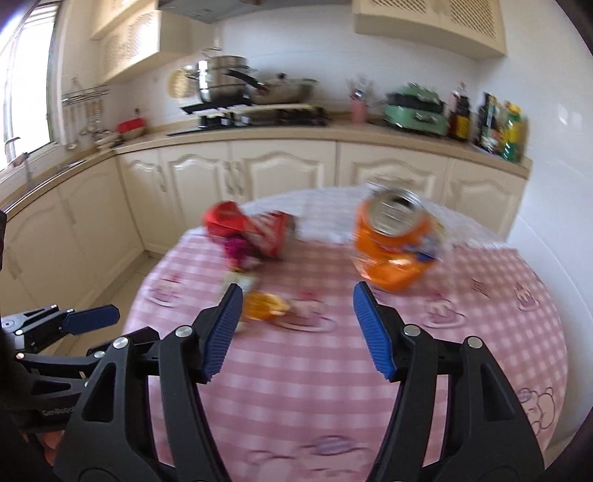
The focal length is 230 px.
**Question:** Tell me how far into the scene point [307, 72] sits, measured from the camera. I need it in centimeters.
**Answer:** 106.9 centimeters

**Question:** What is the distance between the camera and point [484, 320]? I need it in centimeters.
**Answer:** 17.3 centimeters

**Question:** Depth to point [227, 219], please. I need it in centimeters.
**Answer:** 24.5 centimeters

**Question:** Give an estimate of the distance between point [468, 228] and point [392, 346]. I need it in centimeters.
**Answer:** 37.4 centimeters

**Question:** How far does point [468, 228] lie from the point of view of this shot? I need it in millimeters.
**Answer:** 326 millimeters

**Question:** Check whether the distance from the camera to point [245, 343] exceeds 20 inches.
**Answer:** no

